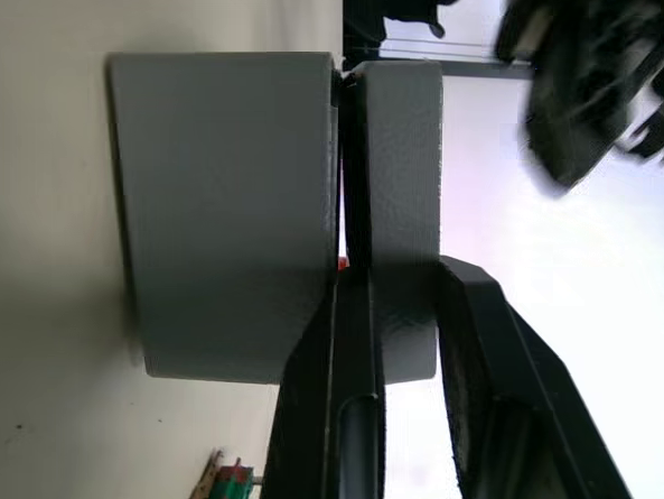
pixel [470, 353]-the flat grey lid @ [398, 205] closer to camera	pixel [470, 353]
